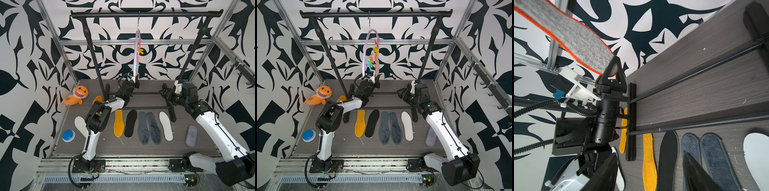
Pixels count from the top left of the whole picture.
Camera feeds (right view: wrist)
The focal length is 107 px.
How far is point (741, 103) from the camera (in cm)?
27.5
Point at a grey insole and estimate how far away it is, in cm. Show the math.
Pixel: (571, 38)
Edge pixels: (552, 38), (569, 16)
Apparent size = sqrt((569 - 552)^2 + (38 - 16)^2) = 28 px
Real size: about 5.3 cm
Depth = focal length * real size / apparent size = 107 * 5.3 / 28 = 20.3 cm
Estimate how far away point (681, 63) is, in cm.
43.9
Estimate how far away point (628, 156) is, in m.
0.503
